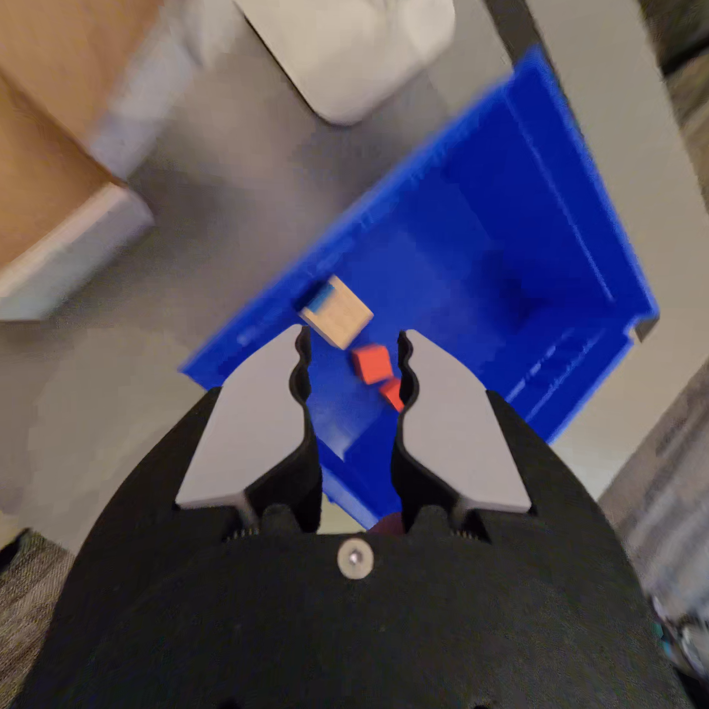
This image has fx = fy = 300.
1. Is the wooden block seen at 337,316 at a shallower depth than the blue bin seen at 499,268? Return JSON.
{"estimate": true}
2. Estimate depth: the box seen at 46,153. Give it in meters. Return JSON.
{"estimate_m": 0.196}
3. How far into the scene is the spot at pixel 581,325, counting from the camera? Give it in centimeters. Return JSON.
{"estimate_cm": 27.8}
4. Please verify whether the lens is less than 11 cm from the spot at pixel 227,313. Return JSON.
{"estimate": false}
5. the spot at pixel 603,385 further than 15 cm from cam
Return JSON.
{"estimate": true}
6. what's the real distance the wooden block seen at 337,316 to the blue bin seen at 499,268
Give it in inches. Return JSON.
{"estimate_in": 7.6}
